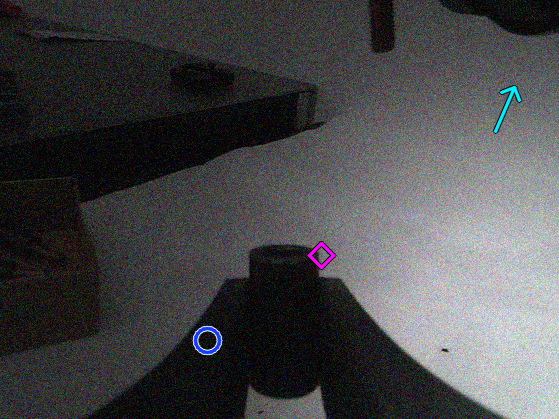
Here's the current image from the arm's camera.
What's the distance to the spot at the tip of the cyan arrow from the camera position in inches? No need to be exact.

About 27 inches.

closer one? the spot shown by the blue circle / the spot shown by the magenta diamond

The spot shown by the blue circle.

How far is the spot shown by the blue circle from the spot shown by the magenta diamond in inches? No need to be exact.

About 13 inches.

